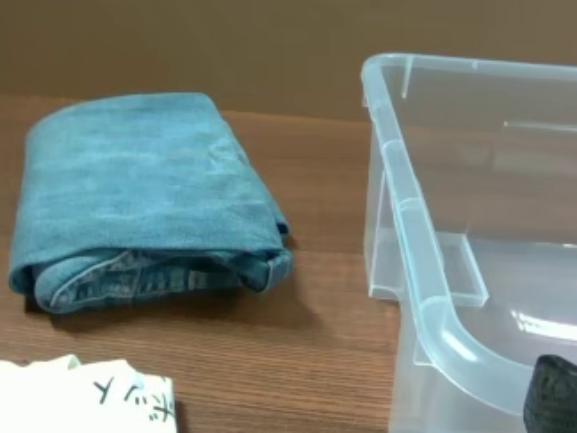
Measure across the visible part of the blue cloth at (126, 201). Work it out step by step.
True size: about 16.5 cm
Edge pixels: (18, 213), (264, 186)
Size in pixels = sqrt((264 - 18)^2 + (213 - 186)^2) = 247 px
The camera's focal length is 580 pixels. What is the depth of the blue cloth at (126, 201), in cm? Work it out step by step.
Depth = focal length * true size / size in pixels = 580 * 16.5 / 247 = 38.7 cm
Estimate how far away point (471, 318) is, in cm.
35.8
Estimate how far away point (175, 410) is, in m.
0.291
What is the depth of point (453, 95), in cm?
37.8
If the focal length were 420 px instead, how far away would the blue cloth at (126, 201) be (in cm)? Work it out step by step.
Depth = focal length * true size / size in pixels = 420 * 16.5 / 247 = 28.1 cm
